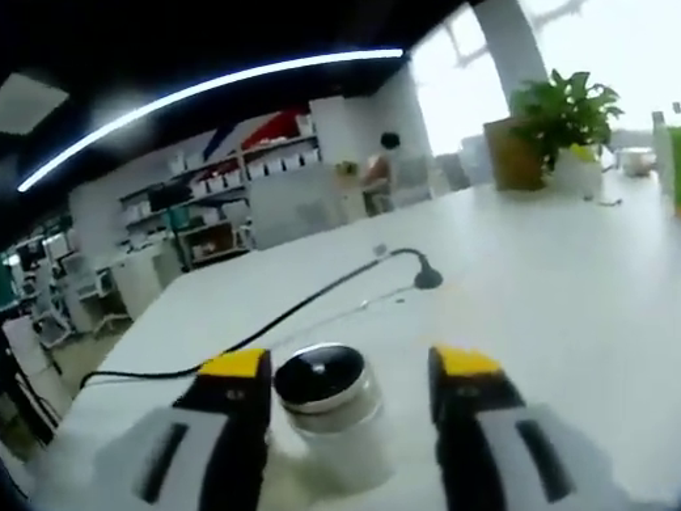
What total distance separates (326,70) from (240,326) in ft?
16.007

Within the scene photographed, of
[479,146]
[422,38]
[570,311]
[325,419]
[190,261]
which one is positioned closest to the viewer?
[325,419]

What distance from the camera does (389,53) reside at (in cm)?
310.1

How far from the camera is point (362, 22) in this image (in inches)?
99.64

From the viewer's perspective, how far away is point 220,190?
174.38 inches

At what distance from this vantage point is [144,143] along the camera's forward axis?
391.5cm

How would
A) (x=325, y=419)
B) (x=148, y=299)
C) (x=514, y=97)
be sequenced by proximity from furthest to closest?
(x=148, y=299), (x=514, y=97), (x=325, y=419)

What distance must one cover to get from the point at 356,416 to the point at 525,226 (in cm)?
50.2

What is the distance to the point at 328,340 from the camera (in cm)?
29.4

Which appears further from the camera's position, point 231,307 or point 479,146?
point 479,146

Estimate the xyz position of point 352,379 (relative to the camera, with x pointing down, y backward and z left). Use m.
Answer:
(0.051, -0.105, -0.005)

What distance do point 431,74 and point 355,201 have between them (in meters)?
2.347

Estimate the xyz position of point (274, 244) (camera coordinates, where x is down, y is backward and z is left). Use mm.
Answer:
(-50, -1286, 317)

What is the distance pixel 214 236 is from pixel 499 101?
4774mm

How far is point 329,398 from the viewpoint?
97mm

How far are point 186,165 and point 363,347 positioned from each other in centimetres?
521.7

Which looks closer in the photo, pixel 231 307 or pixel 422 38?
pixel 231 307

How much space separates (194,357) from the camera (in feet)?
1.007

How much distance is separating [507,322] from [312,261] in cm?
45.3

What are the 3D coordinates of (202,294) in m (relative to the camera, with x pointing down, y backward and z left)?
(0.094, -0.565, 0.315)

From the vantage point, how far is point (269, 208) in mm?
1275

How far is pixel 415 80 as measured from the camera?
11.458ft

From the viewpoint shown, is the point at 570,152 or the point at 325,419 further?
the point at 570,152
